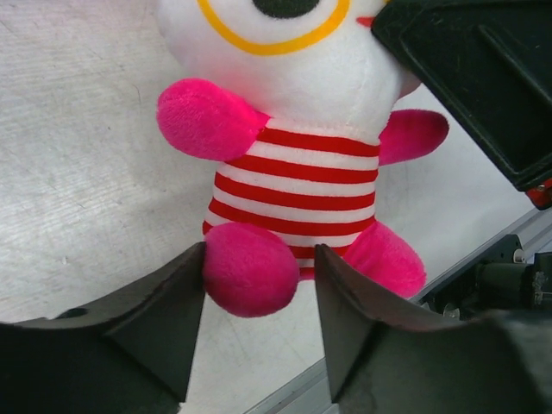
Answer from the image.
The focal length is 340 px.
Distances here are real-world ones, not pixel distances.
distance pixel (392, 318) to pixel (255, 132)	0.090 metres
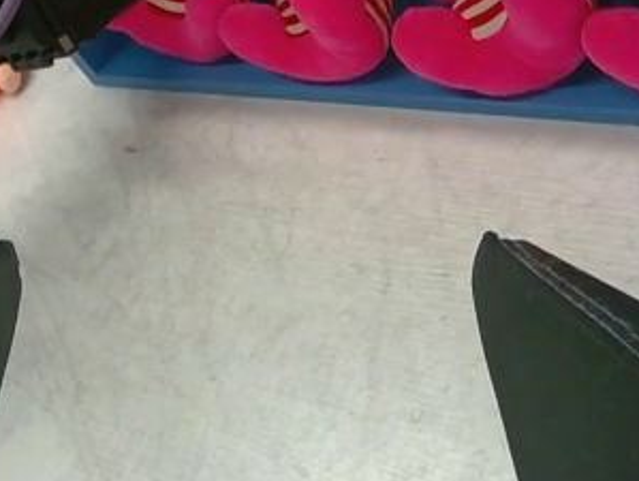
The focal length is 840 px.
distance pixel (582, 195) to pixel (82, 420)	0.294 metres
